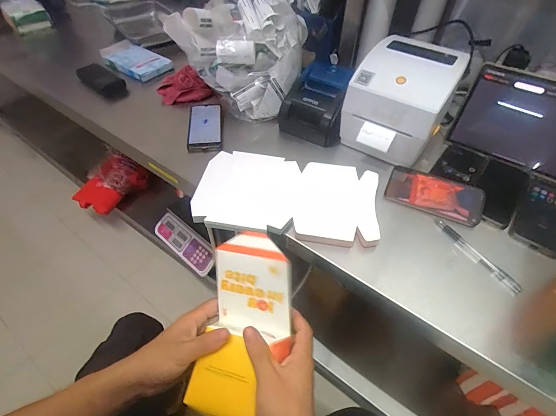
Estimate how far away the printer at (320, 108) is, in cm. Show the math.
Opposite edges: (322, 62), (306, 141)
True size parallel to the image plane ≈ 17.9 cm
Size in pixels = sqrt((322 - 306)^2 + (141 - 62)^2) = 81 px
Focal length ≈ 310 px
Depth = focal length * true size / size in pixels = 310 * 17.9 / 81 = 68.5 cm
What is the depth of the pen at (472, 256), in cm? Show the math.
Opposite edges: (434, 222), (520, 292)
True size parallel to the image plane ≈ 18.1 cm
Size in pixels = sqrt((520 - 434)^2 + (292 - 222)^2) = 111 px
Depth = focal length * true size / size in pixels = 310 * 18.1 / 111 = 50.5 cm
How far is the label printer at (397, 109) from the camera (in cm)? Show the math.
Opposite edges: (424, 41), (374, 157)
True size parallel to the image plane ≈ 25.4 cm
Size in pixels = sqrt((424 - 374)^2 + (157 - 41)^2) = 126 px
Depth = focal length * true size / size in pixels = 310 * 25.4 / 126 = 62.5 cm
